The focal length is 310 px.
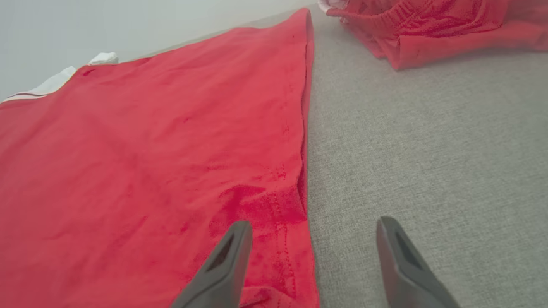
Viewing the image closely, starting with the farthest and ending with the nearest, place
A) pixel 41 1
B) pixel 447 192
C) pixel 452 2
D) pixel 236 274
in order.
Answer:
pixel 41 1, pixel 452 2, pixel 447 192, pixel 236 274

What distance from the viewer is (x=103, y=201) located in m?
0.215

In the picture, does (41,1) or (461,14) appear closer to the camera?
(461,14)

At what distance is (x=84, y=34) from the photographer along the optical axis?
0.654 meters

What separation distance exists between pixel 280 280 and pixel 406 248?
0.073 m

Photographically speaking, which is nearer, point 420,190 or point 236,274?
point 236,274

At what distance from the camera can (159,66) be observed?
1.197ft

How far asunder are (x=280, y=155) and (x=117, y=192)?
0.112 m

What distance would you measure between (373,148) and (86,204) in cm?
19.0

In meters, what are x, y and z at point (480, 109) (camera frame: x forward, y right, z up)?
(0.186, 0.128, 0.028)

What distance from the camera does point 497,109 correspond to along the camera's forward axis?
183mm

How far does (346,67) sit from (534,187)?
160 mm

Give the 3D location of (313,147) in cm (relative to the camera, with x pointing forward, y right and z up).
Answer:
(19.8, 2.5, 0.4)

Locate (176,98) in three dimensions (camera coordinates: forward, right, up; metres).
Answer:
(0.292, -0.084, 0.047)

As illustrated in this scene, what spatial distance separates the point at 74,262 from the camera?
0.186 metres

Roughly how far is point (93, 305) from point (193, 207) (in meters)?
0.072

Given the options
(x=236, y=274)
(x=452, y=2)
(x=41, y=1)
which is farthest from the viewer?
(x=41, y=1)

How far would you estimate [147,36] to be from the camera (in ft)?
2.158

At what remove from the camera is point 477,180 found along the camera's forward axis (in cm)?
15.4

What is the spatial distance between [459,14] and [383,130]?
0.109m

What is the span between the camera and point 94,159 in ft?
0.836

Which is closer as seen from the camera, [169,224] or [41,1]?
[169,224]

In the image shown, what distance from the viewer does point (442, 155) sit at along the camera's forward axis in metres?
0.169
